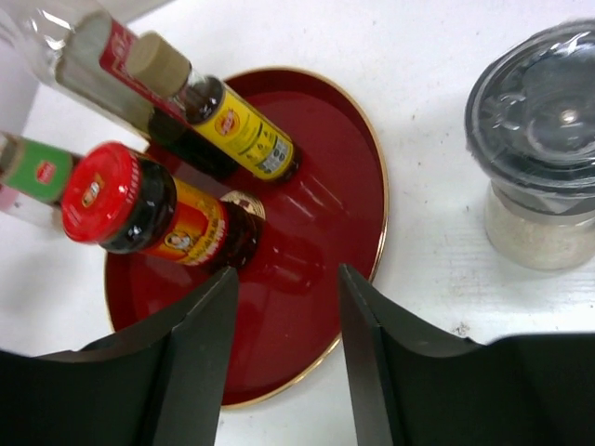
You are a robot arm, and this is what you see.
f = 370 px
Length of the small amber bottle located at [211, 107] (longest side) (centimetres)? 14.9 cm.
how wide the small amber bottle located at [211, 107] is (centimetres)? My estimate is 3.7 cm.
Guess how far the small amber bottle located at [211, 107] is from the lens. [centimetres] Looks like 23.5 cm.
